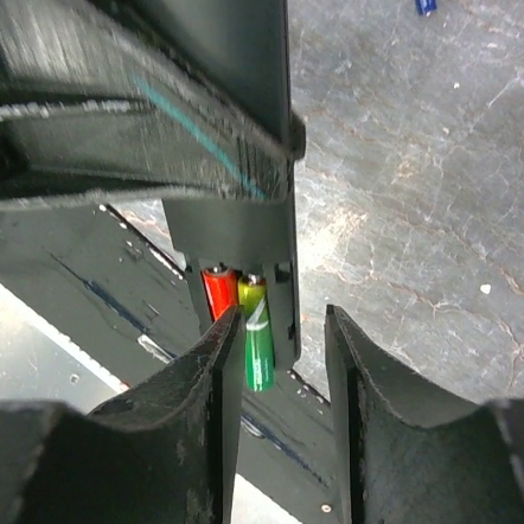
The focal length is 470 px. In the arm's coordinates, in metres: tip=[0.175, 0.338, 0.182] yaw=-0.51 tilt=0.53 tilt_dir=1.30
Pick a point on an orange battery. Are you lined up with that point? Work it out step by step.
Orange battery: at (219, 280)
Going straight down, the gripper lands at: (285, 309)
Error right in the picture ≈ -0.020 m
Error up in the picture ≈ 0.011 m
Picture right, in the arm's axes = (cos(yaw), sin(yaw)) = (cos(-0.51), sin(-0.51)) = (0.873, -0.488)
Picture up, in the arm's axes = (-sin(yaw), cos(yaw)) = (0.488, 0.873)
Move = error right · picture right + error up · picture up = -0.020 · (0.873, -0.488) + 0.011 · (0.488, 0.873) = (-0.012, 0.019) m
Goal = tip + move = (0.175, 0.338) + (-0.012, 0.019) = (0.163, 0.357) m
Distance to move = √((-0.012)² + 0.019²) = 0.022 m
Lined up (within 0.02 m)? 0.022 ≥ 0.02, so no
